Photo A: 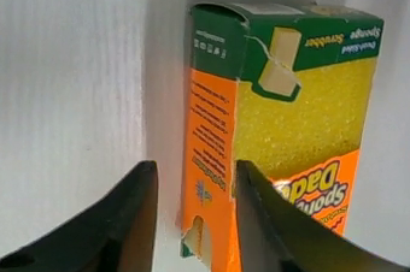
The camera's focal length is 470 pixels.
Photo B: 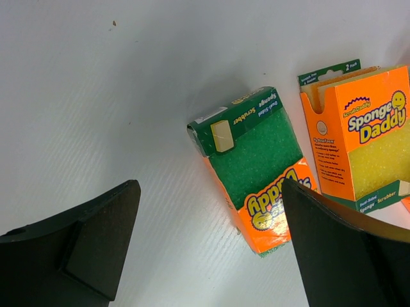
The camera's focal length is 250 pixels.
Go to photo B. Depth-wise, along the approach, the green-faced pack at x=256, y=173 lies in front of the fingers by 3.3 cm.
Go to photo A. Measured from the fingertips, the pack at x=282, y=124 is 5.7 cm away.
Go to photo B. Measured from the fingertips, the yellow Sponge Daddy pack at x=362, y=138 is 14.1 cm away.
